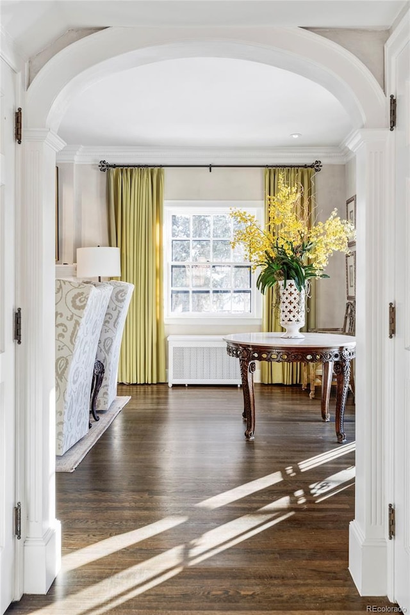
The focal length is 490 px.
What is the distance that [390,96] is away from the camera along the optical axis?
186 cm

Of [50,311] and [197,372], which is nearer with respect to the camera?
[50,311]

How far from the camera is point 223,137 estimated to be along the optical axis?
5559mm

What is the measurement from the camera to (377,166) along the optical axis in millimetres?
1888

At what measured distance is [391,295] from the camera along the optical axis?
6.14 feet

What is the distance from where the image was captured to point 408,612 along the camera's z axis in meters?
1.68

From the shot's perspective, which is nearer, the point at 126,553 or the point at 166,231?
the point at 126,553

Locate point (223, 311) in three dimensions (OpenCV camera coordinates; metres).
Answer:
(0.24, 0.05, 6.28)

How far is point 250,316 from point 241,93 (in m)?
2.77

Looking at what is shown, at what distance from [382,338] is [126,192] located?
4.66m

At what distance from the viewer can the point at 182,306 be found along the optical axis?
20.6ft

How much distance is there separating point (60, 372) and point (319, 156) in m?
4.24

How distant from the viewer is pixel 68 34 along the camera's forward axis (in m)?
1.92

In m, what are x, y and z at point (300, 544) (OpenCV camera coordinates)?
(0.44, 1.09, 2.25)

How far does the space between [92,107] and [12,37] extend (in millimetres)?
3041

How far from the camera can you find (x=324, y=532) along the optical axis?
2.37m

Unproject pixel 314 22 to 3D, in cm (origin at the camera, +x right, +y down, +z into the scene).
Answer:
(42, -109, 187)

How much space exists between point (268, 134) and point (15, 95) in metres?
4.02

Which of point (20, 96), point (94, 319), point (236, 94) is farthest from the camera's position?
point (236, 94)

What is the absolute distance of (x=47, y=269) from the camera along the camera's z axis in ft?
6.45

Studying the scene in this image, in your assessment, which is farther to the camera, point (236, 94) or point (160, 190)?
point (160, 190)

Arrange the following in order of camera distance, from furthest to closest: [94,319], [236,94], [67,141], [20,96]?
[67,141]
[236,94]
[94,319]
[20,96]

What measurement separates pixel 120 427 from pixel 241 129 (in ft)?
10.9
